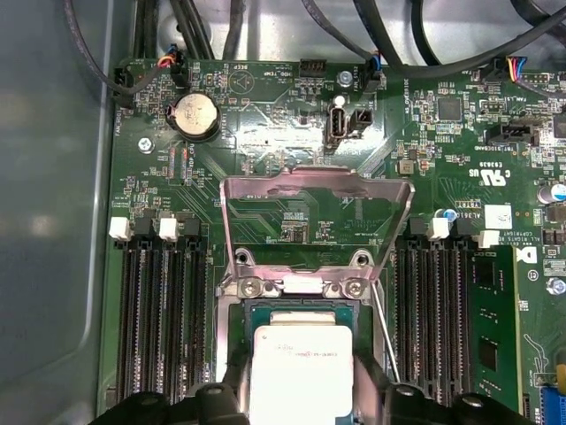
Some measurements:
[INFO] the dark socket at [301, 303] depth estimate (cm): 15.7
[INFO] the dark socket at [301, 303] to the green board at [266, 133] straight line (cm): 8.1
[INFO] camera range to the green board at [266, 133] (cm): 16.9
[INFO] the surface at [531, 245] distance from viewpoint (cm): 16.8
[INFO] the surface at [370, 154] depth (cm): 17.0
